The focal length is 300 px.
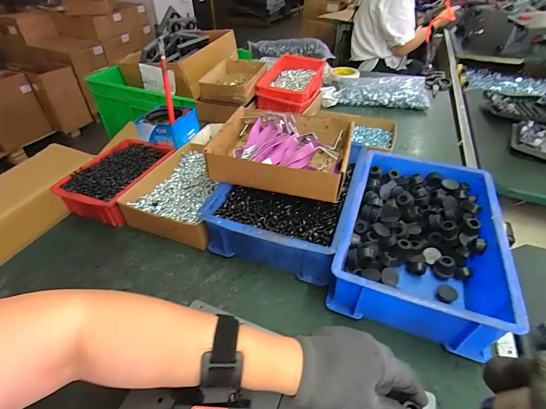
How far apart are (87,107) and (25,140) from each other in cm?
48.7

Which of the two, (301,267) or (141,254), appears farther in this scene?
(141,254)

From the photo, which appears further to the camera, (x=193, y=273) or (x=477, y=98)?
(x=477, y=98)

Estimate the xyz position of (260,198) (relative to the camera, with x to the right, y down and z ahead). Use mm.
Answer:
(-21, -11, 498)

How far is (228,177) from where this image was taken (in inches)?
18.27

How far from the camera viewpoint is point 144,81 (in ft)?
3.558

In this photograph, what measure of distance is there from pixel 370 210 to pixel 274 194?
0.514ft

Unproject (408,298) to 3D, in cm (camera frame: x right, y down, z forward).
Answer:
(14.8, 10.3, 32.4)

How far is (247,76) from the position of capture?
85.1cm

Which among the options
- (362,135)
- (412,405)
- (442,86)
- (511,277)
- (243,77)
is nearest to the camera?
(412,405)

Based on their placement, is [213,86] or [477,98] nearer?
[213,86]

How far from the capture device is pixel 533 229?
25.06 inches

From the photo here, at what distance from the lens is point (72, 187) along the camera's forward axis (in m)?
0.511

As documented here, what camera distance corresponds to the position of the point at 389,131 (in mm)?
733

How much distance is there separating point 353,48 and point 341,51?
2.268 ft

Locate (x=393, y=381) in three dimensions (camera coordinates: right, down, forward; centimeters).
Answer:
(11.3, 16.5, 27.7)

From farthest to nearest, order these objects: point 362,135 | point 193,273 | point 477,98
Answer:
point 477,98 > point 362,135 > point 193,273

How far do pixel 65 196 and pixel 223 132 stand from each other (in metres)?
0.286

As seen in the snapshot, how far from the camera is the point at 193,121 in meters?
0.669

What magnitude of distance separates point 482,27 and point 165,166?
171.0cm

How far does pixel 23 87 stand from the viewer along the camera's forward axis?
7.032ft

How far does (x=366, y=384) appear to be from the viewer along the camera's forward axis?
26.3cm

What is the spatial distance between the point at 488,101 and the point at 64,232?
3.760 ft
